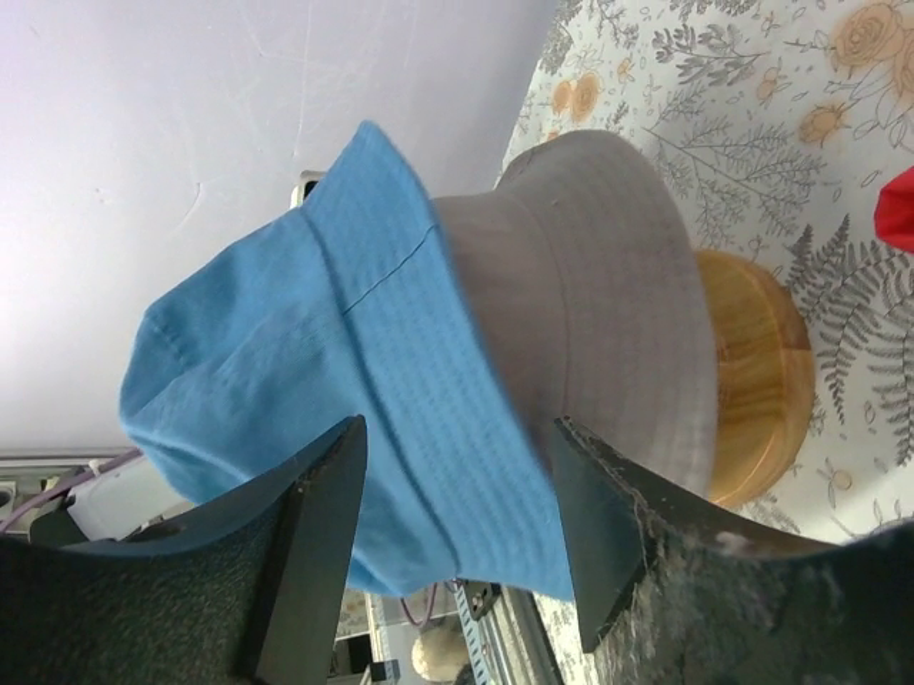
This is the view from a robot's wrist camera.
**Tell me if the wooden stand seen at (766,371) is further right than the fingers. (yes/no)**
Yes

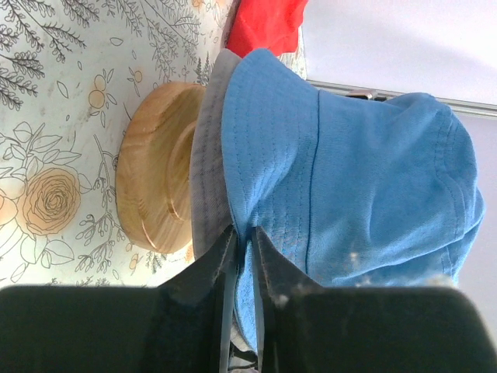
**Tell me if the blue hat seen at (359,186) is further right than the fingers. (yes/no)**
Yes

